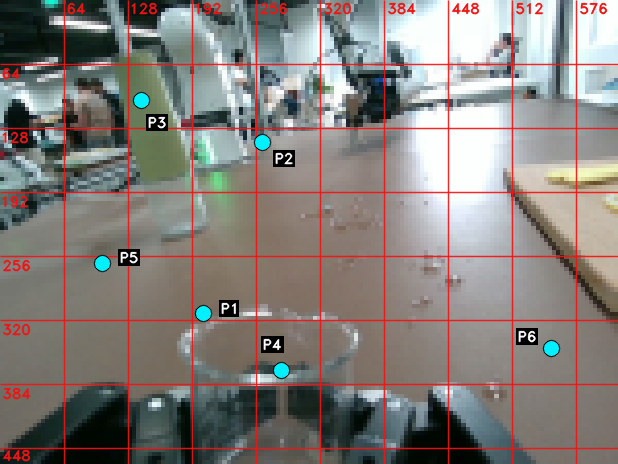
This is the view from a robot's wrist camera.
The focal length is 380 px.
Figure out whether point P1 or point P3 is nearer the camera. point P1
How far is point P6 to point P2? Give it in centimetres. 139.7
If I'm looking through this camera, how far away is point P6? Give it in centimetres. 21.3
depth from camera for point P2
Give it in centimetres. 149.9
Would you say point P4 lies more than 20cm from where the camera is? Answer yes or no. No.
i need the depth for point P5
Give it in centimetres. 47.3
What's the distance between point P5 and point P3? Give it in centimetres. 21.2
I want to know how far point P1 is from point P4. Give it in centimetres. 18.4
